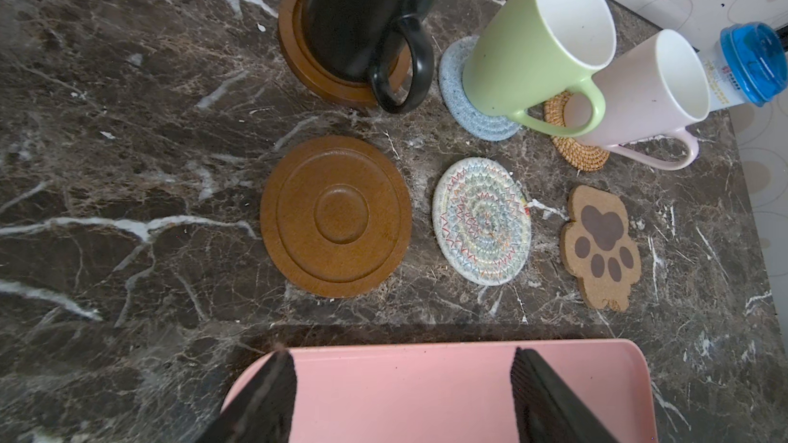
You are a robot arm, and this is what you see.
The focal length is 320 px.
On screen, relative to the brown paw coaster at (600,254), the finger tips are lower.
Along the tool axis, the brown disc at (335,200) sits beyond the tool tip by 14 centimeters.
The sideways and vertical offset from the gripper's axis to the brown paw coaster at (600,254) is 21 centimeters to the right and 12 centimeters down.
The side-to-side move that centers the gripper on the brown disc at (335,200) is 5 centimeters to the left.
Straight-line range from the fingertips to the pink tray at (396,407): 16 centimeters.
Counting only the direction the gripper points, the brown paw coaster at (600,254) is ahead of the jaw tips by 21 centimeters.
